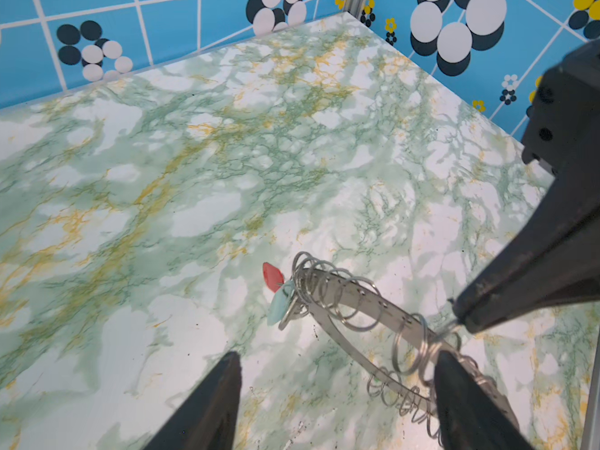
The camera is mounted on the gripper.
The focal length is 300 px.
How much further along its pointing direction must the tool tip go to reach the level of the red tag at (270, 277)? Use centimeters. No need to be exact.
18

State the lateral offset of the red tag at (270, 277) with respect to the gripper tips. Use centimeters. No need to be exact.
6 left

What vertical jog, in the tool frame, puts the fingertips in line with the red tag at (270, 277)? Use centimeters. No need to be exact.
12 down

